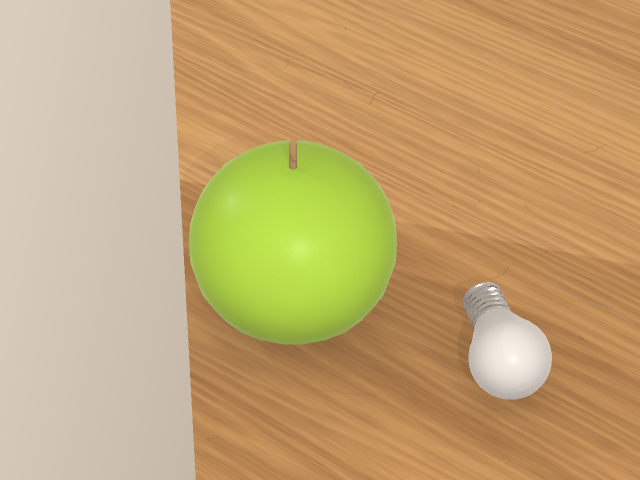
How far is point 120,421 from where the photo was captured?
1.440ft

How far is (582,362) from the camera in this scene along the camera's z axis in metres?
0.601

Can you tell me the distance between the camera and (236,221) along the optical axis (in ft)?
1.868

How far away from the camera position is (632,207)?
2.176ft

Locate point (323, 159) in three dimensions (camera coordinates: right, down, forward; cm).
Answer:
(0.1, -2.6, 58.2)

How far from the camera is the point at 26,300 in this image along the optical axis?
361mm

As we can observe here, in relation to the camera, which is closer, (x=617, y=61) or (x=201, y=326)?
(x=201, y=326)

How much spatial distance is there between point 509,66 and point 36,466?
39.1cm

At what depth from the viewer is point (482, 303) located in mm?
594

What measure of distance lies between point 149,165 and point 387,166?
266 millimetres

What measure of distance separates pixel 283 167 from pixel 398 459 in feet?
0.328

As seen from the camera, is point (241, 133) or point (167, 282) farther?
point (241, 133)

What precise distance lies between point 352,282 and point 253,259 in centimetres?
3.3

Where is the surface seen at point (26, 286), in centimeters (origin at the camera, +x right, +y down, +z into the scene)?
(-5.9, 0.9, 35.9)

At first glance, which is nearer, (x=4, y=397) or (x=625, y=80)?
(x=4, y=397)

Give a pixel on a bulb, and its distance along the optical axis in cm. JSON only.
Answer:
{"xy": [504, 346], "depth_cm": 57.1}

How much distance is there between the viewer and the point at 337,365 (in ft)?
1.965

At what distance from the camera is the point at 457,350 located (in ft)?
1.985
